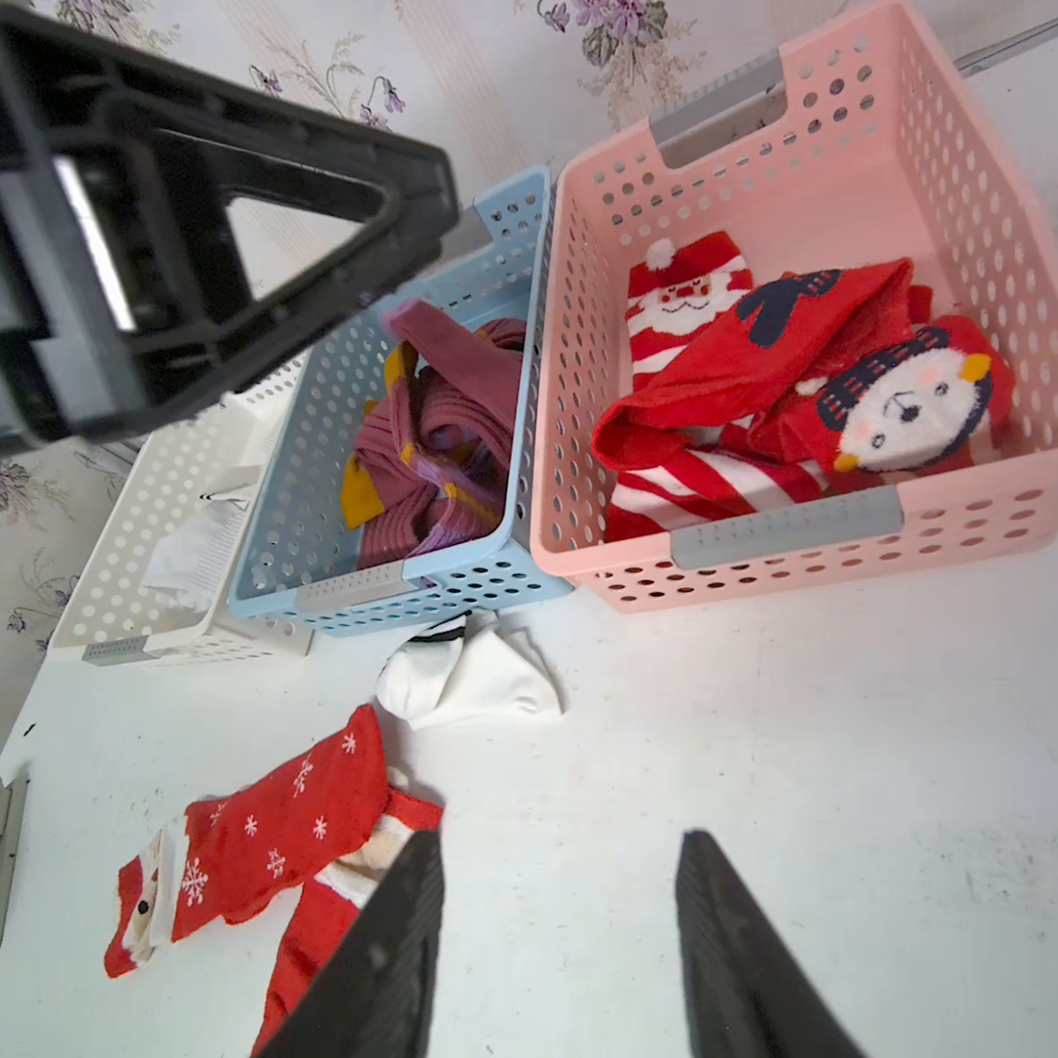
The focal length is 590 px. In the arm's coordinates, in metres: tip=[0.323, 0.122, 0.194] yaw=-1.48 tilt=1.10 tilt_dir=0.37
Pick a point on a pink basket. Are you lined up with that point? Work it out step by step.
Pink basket: at (875, 174)
Where the gripper would land if lowered straight down: (780, 907)
Offset right in the picture ≈ 0.133 m
Offset up in the picture ≈ 0.370 m
Picture right, in the arm's axes = (cos(yaw), sin(yaw)) = (cos(-1.48), sin(-1.48)) = (0.091, -0.996)
Picture up, in the arm's axes = (-sin(yaw), cos(yaw)) = (0.996, 0.091)
Move = offset right * picture right + offset up * picture up = 0.133 * (0.091, -0.996) + 0.370 * (0.996, 0.091) = (0.381, -0.099) m
Target = tip + move = (0.323, 0.122) + (0.381, -0.099) = (0.704, 0.023) m
Length of the move = sqrt(0.381^2 + (-0.099)^2) = 0.394 m
Lined up (within 0.02 m)? 0.394 >= 0.02, so no
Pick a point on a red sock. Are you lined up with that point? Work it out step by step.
Red sock: at (252, 843)
Where the gripper would land if lowered straight down: (780, 907)
Offset right in the picture ≈ -0.309 m
Offset up in the picture ≈ 0.034 m
Picture right, in the arm's axes = (cos(yaw), sin(yaw)) = (cos(-1.48), sin(-1.48)) = (0.091, -0.996)
Picture up, in the arm's axes = (-sin(yaw), cos(yaw)) = (0.996, 0.091)
Move = offset right * picture right + offset up * picture up = -0.309 * (0.091, -0.996) + 0.034 * (0.996, 0.091) = (0.006, 0.311) m
Target = tip + move = (0.323, 0.122) + (0.006, 0.311) = (0.329, 0.433) m
Length of the move = sqrt(0.006^2 + 0.311^2) = 0.311 m
Lined up (within 0.02 m)? 0.311 >= 0.02, so no
